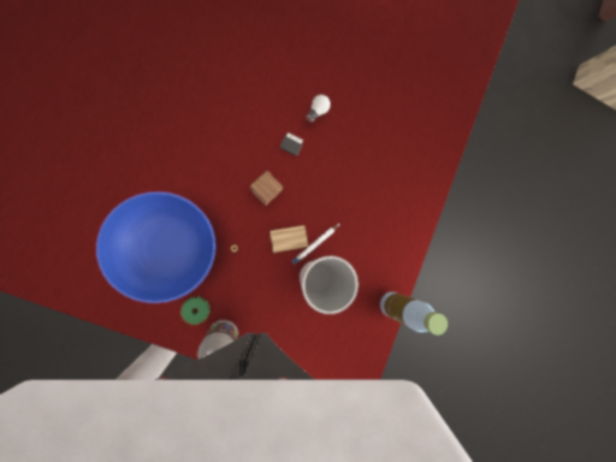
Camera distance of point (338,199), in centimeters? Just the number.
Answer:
56.0
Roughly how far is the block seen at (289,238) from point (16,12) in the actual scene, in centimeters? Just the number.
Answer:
57.5
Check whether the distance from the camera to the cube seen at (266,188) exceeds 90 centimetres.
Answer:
no
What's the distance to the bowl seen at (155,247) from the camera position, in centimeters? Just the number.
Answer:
49.6
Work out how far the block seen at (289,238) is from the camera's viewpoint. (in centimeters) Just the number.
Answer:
51.9
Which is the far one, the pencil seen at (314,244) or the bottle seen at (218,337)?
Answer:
pencil
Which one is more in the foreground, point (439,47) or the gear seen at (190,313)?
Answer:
gear seen at (190,313)
